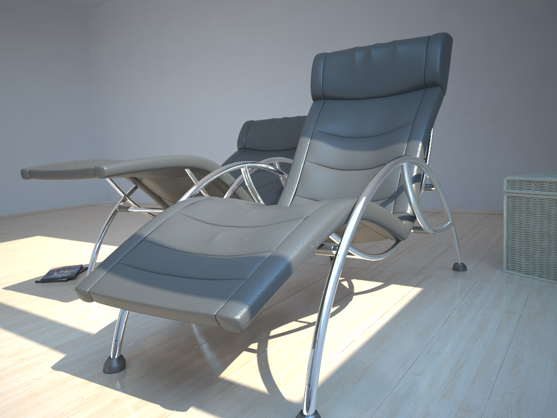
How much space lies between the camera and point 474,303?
83.5 inches

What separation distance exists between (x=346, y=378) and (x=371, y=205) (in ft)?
1.85

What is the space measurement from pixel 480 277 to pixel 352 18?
3446 millimetres

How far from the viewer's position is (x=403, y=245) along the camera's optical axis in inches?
134

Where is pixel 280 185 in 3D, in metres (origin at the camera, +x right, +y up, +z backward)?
(0.01, 0.15, -3.04)

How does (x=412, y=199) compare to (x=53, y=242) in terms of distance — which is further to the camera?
(x=53, y=242)

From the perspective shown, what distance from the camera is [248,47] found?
577cm

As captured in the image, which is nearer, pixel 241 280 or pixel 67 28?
pixel 241 280

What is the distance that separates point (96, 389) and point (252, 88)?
187 inches

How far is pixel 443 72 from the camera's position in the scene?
2.34m

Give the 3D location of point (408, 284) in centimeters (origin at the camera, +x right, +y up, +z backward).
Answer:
(66, -39, -245)

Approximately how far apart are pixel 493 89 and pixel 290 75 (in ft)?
7.16

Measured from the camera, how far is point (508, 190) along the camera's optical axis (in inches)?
98.5

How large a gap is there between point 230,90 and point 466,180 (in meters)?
3.02

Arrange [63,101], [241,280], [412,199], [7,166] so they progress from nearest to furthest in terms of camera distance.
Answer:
[241,280] < [412,199] < [7,166] < [63,101]

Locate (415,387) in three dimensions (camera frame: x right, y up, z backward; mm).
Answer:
(407, -527, -1428)

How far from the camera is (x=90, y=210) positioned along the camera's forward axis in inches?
263

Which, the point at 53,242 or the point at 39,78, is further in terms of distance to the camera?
the point at 39,78

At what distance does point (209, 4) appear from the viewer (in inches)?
236

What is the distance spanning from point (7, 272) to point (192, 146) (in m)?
3.55

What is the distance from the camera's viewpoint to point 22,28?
6434mm

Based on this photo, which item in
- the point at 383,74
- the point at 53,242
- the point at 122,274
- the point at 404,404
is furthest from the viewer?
the point at 53,242

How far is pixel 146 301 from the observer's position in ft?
4.18
